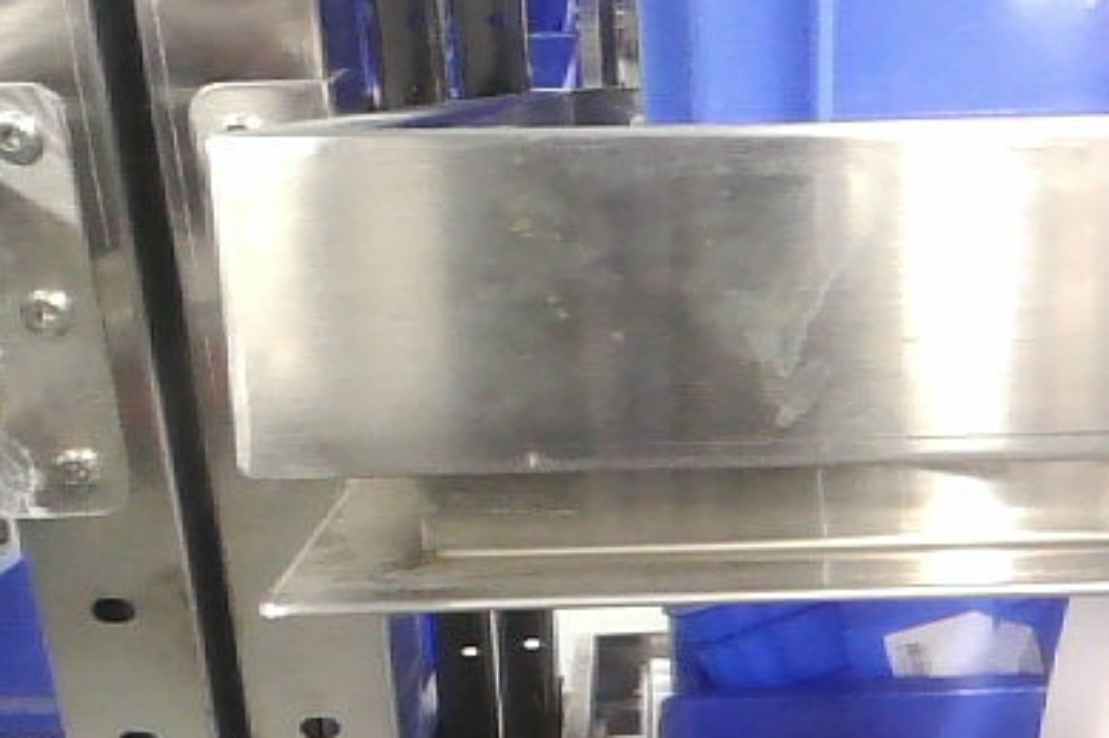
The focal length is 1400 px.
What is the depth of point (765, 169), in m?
0.276
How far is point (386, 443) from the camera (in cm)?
28.5
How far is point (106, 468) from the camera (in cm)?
41.9
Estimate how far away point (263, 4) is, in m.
0.383
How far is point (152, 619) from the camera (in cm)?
44.3
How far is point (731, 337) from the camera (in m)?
0.283
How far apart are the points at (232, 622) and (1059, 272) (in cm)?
29.7
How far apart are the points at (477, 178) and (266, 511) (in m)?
0.198
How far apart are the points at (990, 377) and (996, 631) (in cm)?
68.4
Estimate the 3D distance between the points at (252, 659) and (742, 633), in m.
0.514
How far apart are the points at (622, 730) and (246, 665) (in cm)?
94.8
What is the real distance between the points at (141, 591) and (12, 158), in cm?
13.4
